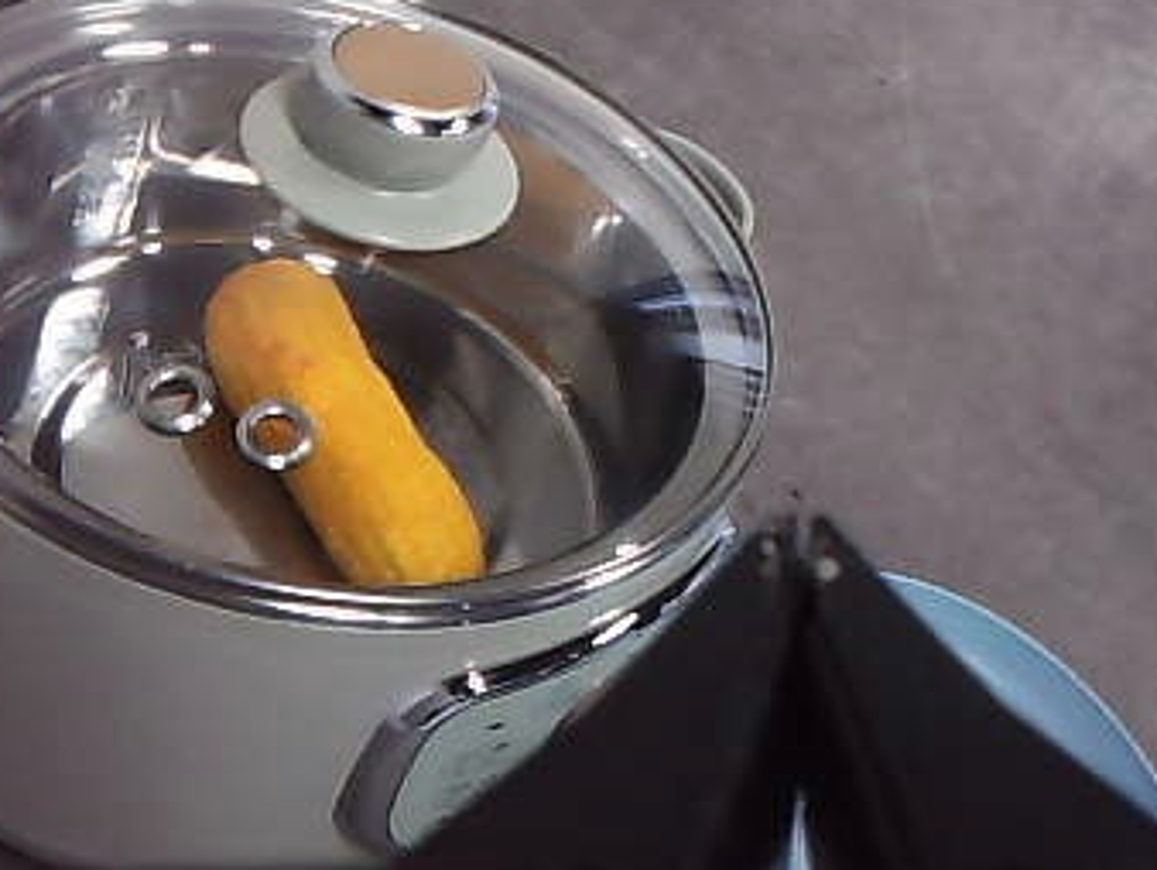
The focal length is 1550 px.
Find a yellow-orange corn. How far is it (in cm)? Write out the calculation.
Location: (344, 426)
Endpoints: (280, 472), (399, 398)
Size in the image = √((399 - 280)² + (472 - 398)²) = 140 px
Real size ≈ 3.7 cm
Distance from the camera = focal length × real size / size in the image = 1550 × 3.7 / 140 = 41.0 cm
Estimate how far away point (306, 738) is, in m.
0.345
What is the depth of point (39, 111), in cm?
43.1
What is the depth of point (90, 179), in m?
0.449
